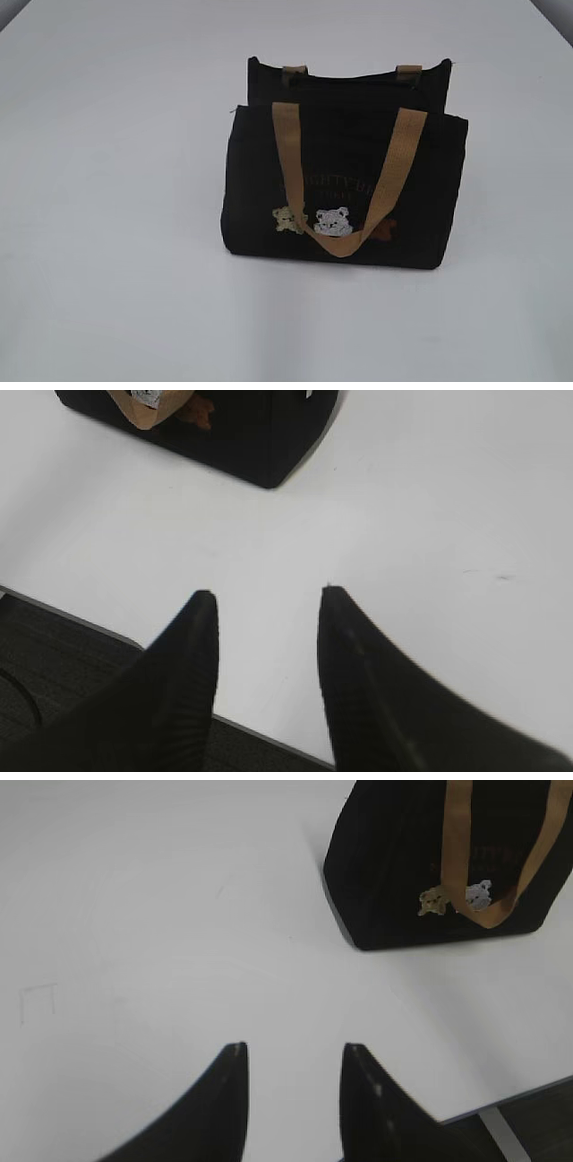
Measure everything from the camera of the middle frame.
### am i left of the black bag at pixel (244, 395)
No

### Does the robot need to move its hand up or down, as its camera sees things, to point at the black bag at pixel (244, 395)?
As shown by the wrist cam, the gripper reaches the black bag at pixel (244, 395) in aim by moving up.

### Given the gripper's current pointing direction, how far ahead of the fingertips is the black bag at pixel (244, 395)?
Measured along the approach axis, the fingertips are short of the black bag at pixel (244, 395) by 0.295 m.

